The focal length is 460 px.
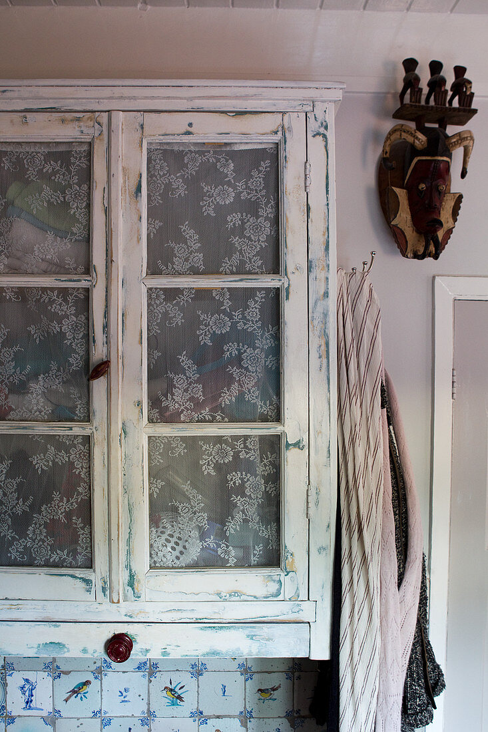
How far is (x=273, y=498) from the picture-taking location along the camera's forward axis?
102 centimetres

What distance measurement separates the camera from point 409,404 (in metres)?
1.31

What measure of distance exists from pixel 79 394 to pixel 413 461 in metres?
0.92

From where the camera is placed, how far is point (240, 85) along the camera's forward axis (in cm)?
100

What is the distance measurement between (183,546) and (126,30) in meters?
1.32

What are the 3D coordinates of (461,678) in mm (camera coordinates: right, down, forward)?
(610, 878, 1291)

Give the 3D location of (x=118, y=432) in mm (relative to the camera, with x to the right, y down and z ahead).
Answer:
(-273, 144, 1001)

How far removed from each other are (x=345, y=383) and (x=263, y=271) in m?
0.32

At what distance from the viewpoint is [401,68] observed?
50.2 inches

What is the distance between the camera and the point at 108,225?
3.30 feet

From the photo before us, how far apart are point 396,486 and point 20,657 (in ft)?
3.81

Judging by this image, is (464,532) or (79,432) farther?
(464,532)

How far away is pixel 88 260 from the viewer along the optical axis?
102 cm

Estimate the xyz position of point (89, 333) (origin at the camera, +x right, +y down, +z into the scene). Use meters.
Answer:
(-0.34, -0.07, 1.01)

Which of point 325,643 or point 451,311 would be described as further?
point 451,311

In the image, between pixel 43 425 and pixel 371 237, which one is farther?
pixel 371 237

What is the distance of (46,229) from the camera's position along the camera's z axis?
1.03 m

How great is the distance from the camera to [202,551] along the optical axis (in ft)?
3.35

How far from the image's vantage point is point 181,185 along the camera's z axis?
3.37ft

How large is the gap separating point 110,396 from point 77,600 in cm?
46

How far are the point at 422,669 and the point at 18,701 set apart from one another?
111 cm
